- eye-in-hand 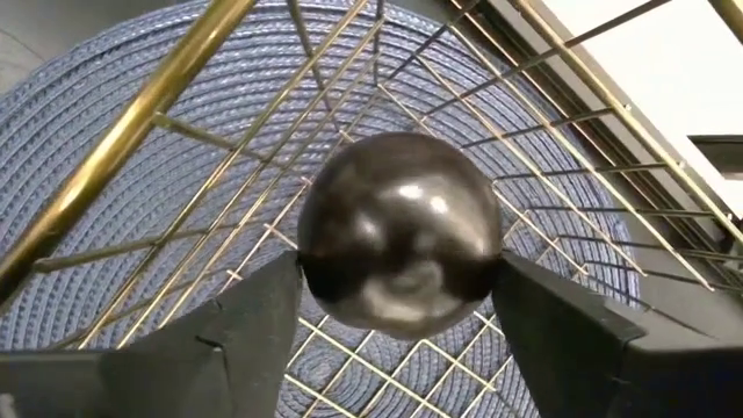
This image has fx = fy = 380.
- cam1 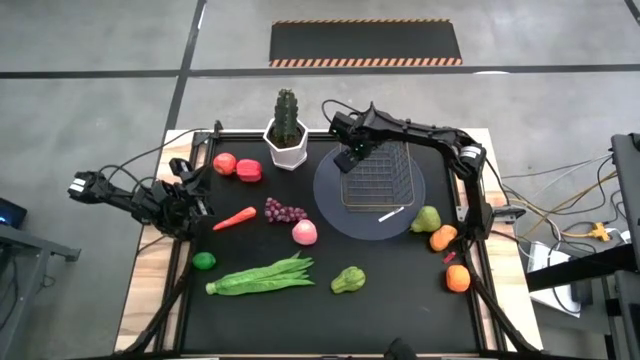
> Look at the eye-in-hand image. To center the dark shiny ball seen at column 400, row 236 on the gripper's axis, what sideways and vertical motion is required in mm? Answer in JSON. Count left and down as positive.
{"left_mm": 3, "down_mm": -18}
